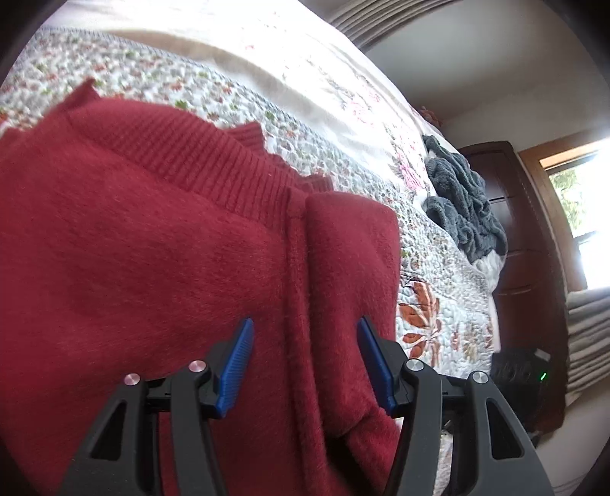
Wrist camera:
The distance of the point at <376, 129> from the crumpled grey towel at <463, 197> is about 460 mm.
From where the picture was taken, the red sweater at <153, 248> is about 108 mm away.
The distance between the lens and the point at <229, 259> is 140 mm.
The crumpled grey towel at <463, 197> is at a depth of 671 mm.
